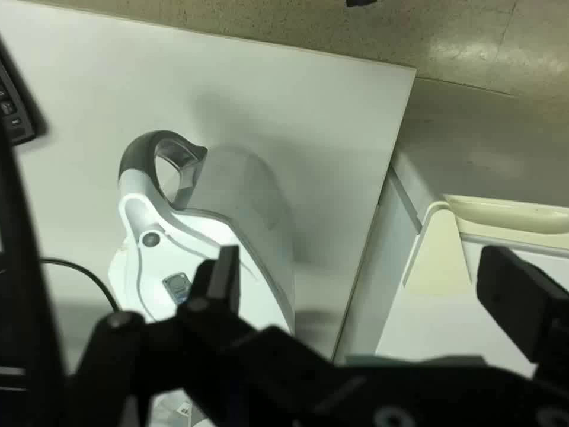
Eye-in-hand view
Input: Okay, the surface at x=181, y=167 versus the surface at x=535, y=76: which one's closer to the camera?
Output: It looks like the surface at x=181, y=167 is nearer.
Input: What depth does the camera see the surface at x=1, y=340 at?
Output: Approximately 75.9 cm.
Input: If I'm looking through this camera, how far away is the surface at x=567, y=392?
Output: I'd say 7.9 cm.
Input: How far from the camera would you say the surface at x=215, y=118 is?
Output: 60.1 cm.
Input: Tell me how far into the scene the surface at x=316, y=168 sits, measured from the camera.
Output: 62.8 cm, roughly.
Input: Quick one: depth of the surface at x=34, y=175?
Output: 64.8 cm, roughly.
